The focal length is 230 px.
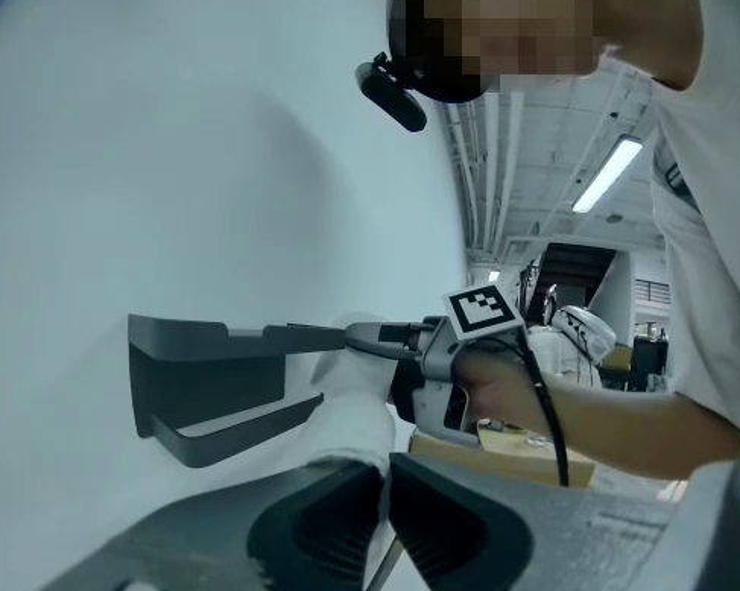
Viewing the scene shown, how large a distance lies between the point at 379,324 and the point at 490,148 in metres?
1.98

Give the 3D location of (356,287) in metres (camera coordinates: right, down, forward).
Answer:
(-0.027, -0.015, 0.448)

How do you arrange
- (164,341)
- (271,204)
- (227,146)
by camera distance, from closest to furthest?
(164,341) < (227,146) < (271,204)

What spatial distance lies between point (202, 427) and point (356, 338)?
182 millimetres

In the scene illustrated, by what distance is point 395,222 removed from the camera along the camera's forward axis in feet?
2.17

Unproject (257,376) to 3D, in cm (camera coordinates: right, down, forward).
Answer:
(-12.6, 8.6, 22.8)

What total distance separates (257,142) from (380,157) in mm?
393

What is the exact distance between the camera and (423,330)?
23.0 cm

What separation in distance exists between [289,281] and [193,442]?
209mm

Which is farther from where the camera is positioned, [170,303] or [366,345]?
[366,345]

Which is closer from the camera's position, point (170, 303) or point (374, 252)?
point (170, 303)

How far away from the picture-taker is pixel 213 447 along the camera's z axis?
0.11 meters

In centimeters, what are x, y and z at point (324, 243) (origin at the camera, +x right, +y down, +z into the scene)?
(-6.9, -8.0, 35.0)

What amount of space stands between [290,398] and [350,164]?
410 mm

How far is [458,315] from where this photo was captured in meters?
0.22

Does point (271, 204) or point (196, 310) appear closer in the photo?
point (196, 310)

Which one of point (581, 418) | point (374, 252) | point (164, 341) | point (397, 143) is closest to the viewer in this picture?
point (164, 341)

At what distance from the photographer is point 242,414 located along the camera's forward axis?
0.678 feet

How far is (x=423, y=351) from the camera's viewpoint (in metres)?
0.22

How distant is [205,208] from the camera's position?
0.18m

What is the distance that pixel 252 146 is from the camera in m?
0.22

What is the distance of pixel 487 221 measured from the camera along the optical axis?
2.60 m

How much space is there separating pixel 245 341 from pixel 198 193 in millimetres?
145
